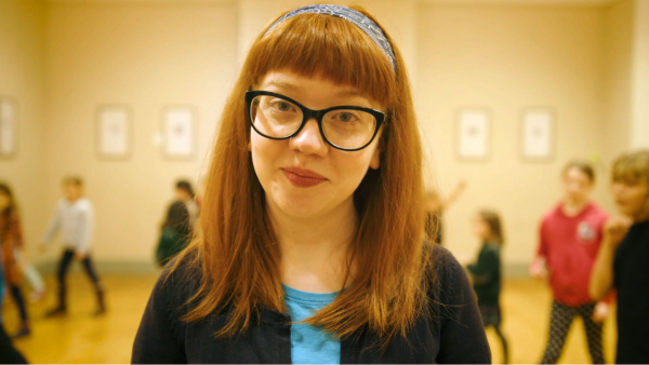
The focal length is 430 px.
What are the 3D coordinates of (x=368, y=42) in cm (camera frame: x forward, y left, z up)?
(82, -8, 27)

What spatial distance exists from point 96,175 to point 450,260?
601 centimetres

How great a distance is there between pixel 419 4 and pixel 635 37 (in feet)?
8.25

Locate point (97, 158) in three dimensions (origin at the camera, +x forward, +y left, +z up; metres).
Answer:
(5.90, 3.12, 0.33)

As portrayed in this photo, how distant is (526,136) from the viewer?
18.8 feet

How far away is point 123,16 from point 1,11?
134cm

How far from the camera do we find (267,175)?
2.80 ft

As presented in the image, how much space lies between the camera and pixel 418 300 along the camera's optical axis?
91 centimetres

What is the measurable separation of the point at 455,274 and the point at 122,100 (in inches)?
233

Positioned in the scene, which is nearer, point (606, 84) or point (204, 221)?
point (204, 221)

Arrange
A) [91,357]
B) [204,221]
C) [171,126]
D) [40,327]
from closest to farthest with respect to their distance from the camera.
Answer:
[204,221]
[91,357]
[40,327]
[171,126]

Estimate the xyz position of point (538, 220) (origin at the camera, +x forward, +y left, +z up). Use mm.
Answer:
(5742, -2860, -514)

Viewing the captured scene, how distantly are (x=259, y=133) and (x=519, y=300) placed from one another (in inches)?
190

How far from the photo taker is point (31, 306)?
4.38 meters

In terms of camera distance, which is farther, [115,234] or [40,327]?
[115,234]

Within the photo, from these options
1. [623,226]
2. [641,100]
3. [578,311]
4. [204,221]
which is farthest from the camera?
[641,100]

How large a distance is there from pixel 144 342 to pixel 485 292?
8.06ft

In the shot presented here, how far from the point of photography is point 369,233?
3.19 feet

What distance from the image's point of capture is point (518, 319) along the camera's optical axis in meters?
4.21

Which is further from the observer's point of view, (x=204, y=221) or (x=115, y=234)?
(x=115, y=234)

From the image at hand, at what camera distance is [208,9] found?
18.6 ft

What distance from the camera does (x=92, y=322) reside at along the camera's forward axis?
12.8 ft

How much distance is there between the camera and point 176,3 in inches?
224
